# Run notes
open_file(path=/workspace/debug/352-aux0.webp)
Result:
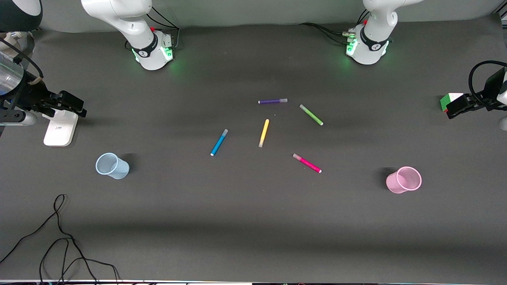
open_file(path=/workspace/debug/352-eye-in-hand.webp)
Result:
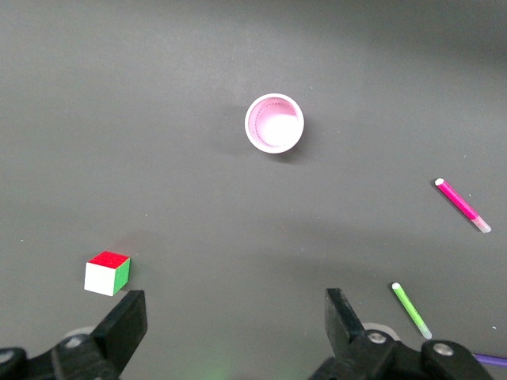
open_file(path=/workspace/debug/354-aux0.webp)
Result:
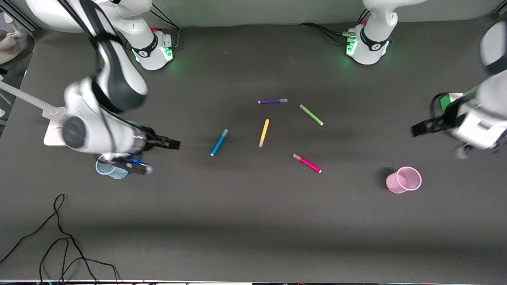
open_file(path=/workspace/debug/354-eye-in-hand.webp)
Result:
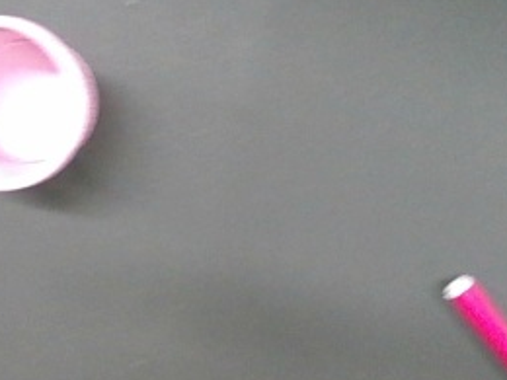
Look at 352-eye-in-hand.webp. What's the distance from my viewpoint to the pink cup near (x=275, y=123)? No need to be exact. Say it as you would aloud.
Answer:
Fifty-five centimetres
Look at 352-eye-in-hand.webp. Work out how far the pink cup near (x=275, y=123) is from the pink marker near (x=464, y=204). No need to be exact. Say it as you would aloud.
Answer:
Thirty-six centimetres
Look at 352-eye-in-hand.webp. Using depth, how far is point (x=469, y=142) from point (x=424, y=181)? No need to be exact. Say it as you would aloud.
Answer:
Ten centimetres
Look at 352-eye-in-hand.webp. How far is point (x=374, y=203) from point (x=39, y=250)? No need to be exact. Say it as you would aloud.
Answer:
Seventy-one centimetres
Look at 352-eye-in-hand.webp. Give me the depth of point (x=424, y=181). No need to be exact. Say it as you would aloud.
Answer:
Fifty-five centimetres
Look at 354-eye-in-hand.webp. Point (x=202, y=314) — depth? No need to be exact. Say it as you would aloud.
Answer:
Fifty-one centimetres
